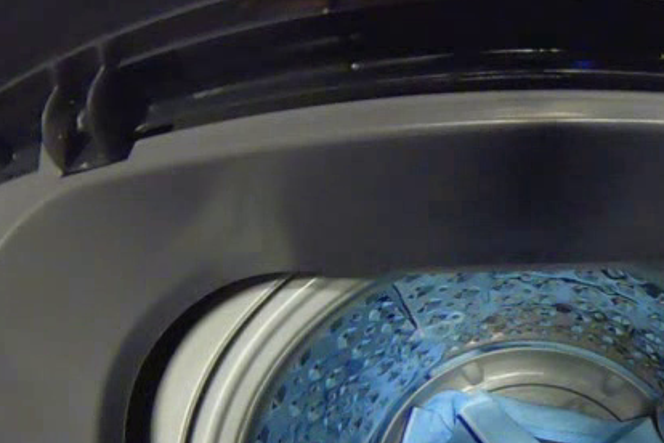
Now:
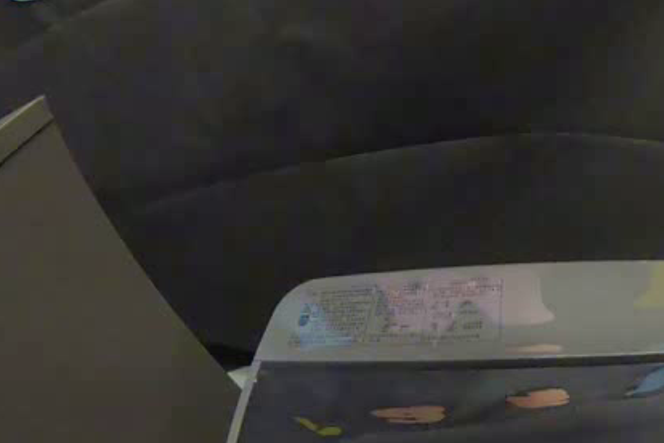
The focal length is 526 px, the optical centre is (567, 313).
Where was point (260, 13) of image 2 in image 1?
out of view
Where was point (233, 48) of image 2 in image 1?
out of view
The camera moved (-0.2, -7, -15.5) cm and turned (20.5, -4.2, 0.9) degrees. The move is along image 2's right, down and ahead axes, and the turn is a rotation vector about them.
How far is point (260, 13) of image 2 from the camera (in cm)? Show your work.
Match in image 1: out of view, so can't triangulate
Estimated depth ≈ 43.9 cm
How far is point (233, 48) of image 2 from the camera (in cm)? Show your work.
Match in image 1: out of view, so can't triangulate
Estimated depth ≈ 46.4 cm
